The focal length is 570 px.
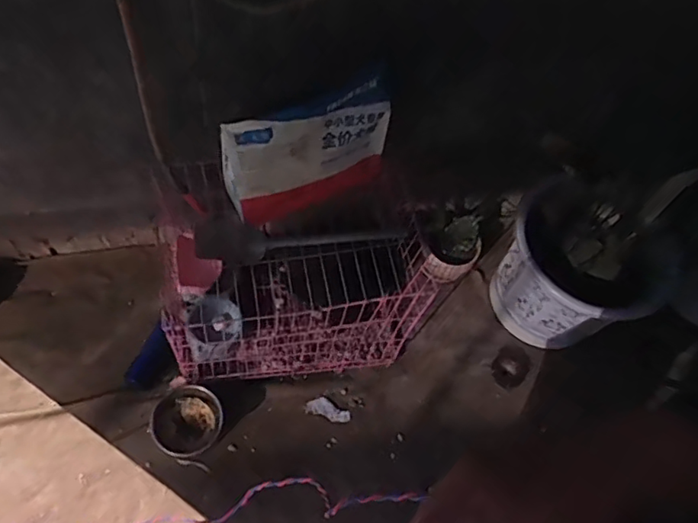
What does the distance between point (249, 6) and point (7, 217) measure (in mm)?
782

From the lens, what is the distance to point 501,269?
1.423 m

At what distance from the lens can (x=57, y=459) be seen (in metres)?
1.245

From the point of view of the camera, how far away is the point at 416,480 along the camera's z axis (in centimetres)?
131.8

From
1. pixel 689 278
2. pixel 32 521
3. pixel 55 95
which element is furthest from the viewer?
pixel 689 278

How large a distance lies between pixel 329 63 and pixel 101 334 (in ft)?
2.817

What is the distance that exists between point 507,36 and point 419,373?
31.00 inches

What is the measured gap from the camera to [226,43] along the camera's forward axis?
101.6 centimetres

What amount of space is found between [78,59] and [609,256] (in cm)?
113.7

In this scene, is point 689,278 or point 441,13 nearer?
point 441,13

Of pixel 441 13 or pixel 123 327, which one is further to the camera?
pixel 123 327

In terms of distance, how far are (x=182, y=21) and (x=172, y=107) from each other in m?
0.159

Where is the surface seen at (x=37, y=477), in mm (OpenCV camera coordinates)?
(-692, 482, 1221)

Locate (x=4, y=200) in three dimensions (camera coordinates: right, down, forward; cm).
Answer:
(-77.8, -13.5, 127.4)

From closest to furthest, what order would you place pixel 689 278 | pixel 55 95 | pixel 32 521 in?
pixel 55 95
pixel 32 521
pixel 689 278

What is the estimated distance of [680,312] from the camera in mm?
1375

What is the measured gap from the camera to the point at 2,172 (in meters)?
1.204

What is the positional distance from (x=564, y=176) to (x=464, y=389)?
0.559 m

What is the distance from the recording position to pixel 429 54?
3.646ft

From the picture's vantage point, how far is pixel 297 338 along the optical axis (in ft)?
4.291

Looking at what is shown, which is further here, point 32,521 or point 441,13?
point 32,521

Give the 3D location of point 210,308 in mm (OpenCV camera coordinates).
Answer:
(-336, 116, 1372)

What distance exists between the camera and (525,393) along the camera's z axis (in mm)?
1405
